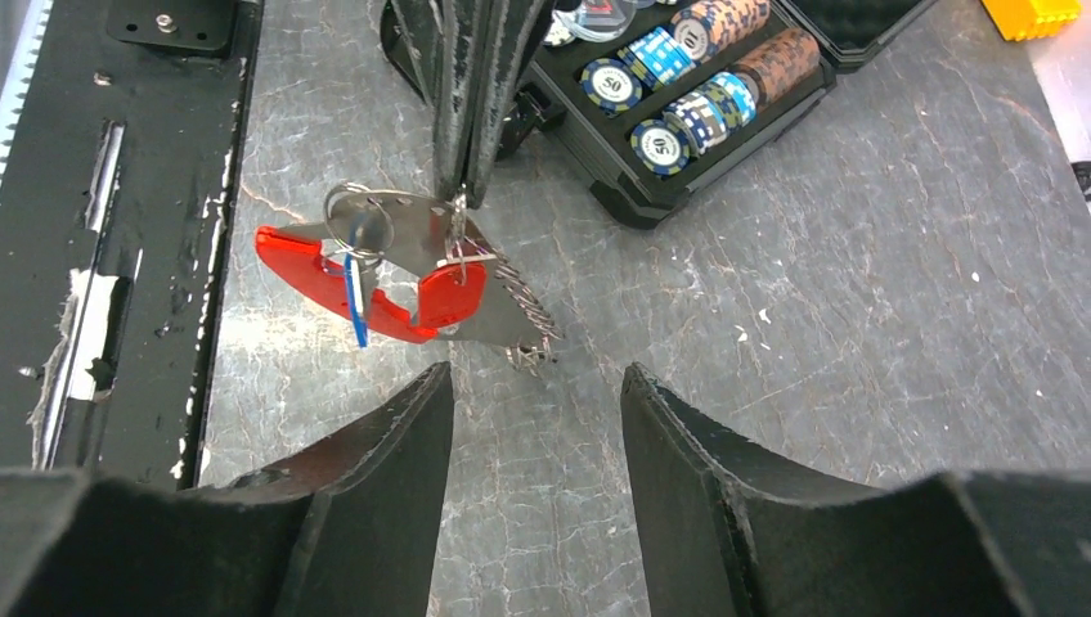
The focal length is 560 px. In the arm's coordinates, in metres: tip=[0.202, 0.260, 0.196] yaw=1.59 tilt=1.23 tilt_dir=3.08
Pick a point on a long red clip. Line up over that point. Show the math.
Long red clip: at (309, 275)
Going straight down, the gripper lands at: (468, 444)
Offset right in the picture ~ -0.071 m
Offset up in the picture ~ 0.041 m
Picture right, in the arm's axes = (cos(yaw), sin(yaw)) = (cos(1.59), sin(1.59)) = (-0.019, 1.000)
Picture up, in the arm's axes = (-sin(yaw), cos(yaw)) = (-1.000, -0.019)
Move = offset right * picture right + offset up * picture up = -0.071 * (-0.019, 1.000) + 0.041 * (-1.000, -0.019) = (-0.040, -0.072) m
New position = tip + move = (0.202, 0.260) + (-0.040, -0.072) = (0.162, 0.188) m
Length of the move = sqrt((-0.040)**2 + (-0.072)**2) = 0.082 m
Already lined up (within 0.02 m)? 0.082 >= 0.02, so no
